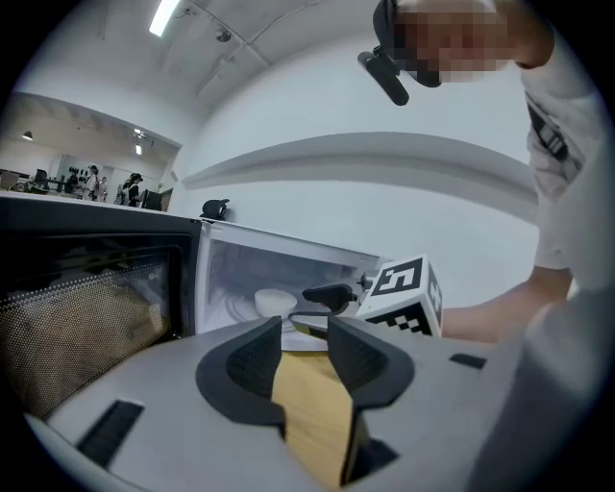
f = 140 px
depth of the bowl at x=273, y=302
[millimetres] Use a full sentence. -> The camera sees the bowl at x=273, y=302 at a depth of 319 mm.
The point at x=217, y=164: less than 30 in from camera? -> No.
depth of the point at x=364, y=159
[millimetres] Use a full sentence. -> Measured from the camera, the point at x=364, y=159 is 658 mm away.
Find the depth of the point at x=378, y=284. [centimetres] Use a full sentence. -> The point at x=378, y=284 appears at a camera distance of 15 cm.
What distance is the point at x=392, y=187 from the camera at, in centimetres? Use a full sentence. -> The point at x=392, y=187 lies at roughly 59 cm from the camera.
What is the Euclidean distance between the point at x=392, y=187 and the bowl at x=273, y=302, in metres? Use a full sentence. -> The straight-line distance between the point at x=392, y=187 and the bowl at x=273, y=302 is 0.68 m.
